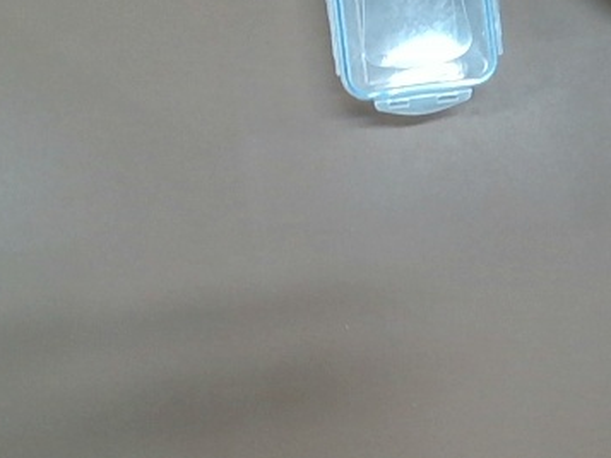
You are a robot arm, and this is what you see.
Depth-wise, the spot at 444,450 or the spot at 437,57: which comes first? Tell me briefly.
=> That's the spot at 437,57.
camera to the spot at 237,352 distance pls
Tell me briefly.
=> I'd estimate 0.653 m.
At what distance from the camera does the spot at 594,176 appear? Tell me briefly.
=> Depth: 0.600 m.
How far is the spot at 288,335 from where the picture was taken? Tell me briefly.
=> Roughly 0.646 m from the viewpoint.
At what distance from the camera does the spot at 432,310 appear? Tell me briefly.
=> I'd estimate 0.626 m.
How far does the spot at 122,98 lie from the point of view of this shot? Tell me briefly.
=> Roughly 0.650 m.
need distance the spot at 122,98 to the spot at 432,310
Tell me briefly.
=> approx 0.358 m
